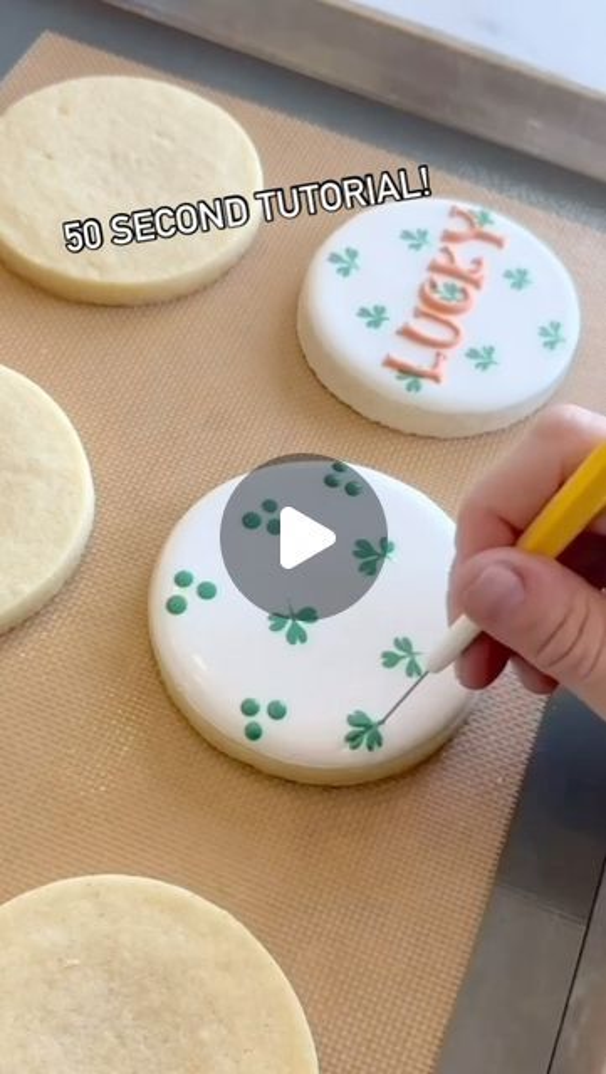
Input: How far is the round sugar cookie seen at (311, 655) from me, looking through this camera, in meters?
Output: 0.514 m
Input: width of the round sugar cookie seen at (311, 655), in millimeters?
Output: 76 mm
